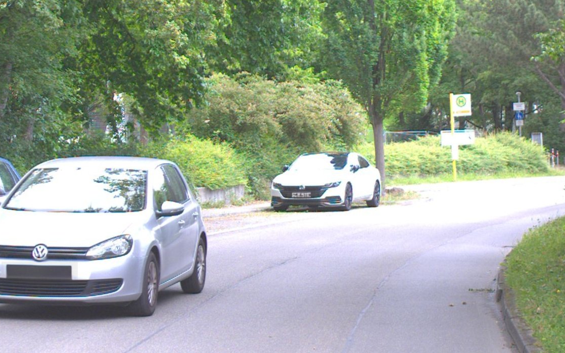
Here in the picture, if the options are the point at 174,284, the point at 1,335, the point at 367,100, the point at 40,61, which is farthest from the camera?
the point at 367,100

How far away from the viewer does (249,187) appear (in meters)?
43.8

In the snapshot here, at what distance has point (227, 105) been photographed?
158ft

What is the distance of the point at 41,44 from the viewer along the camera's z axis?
30945 millimetres

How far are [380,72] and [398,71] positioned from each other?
4.82 ft

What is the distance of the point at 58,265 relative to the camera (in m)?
15.7

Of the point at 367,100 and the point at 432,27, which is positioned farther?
the point at 367,100

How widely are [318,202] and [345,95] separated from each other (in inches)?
580

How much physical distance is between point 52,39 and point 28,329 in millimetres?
16076

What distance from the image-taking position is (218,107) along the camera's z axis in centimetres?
4181

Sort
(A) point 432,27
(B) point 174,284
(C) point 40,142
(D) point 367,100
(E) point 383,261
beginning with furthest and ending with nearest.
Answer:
(D) point 367,100 > (A) point 432,27 > (C) point 40,142 > (E) point 383,261 > (B) point 174,284

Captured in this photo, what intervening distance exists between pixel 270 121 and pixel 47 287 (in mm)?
32492

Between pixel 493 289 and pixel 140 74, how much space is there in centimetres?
2359

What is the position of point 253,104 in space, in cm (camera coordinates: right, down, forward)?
(-79, -201, 4828)

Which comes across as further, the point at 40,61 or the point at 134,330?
the point at 40,61

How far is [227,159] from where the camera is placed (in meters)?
43.5

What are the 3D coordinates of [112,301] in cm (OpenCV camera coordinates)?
(-156, 114, 1587)

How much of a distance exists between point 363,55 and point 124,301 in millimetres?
33880

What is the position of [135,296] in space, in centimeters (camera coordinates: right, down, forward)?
(-136, 110, 1596)

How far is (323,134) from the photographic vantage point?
170 ft

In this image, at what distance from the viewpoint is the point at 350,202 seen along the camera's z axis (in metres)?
41.0

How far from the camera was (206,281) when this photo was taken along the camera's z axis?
18863 millimetres

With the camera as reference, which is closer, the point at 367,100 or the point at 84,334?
the point at 84,334
